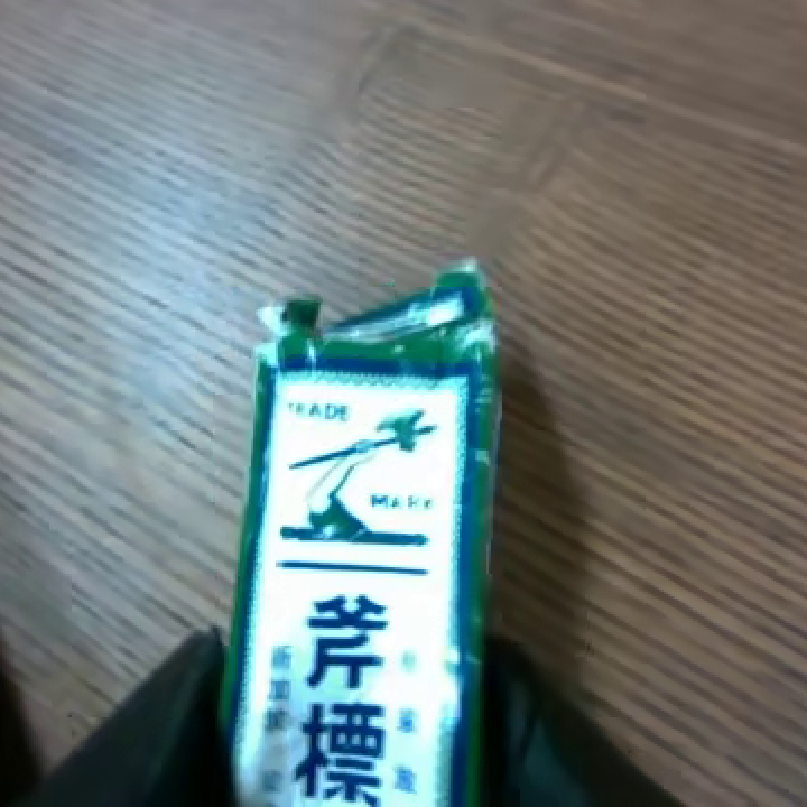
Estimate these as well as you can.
fingertips to the small green-and-white packet located at <364, 570> (cm): 2.4
